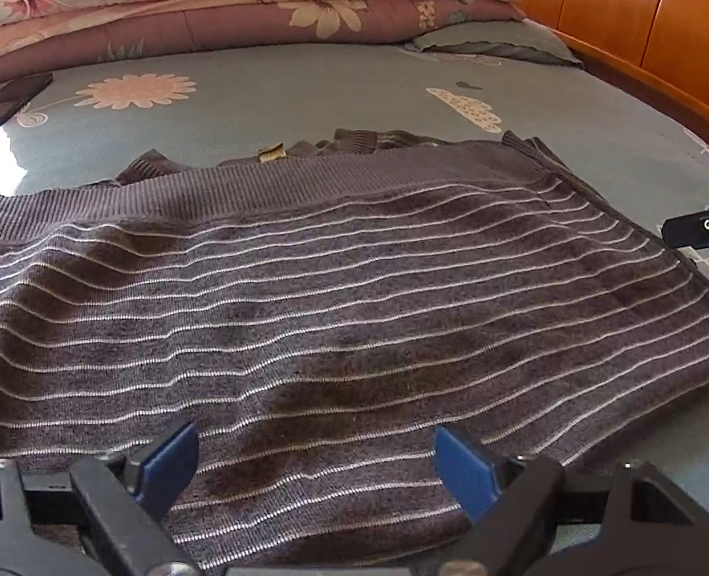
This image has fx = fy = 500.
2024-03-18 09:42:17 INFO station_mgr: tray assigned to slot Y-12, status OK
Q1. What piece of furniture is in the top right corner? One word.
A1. Headboard

Q2. Distance from camera: which is greater, the blue flowered bedsheet at (296, 86) or the point at (479, 166)?
A2. the blue flowered bedsheet at (296, 86)

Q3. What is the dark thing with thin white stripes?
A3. A knitted garment

Q4. Is the black phone at (6, 101) nearer the camera than the point at (132, 354), or is it the reverse?
A4. the point at (132, 354)

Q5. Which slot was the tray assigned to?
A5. Slot Y-12

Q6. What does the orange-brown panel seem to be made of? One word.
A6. Wood

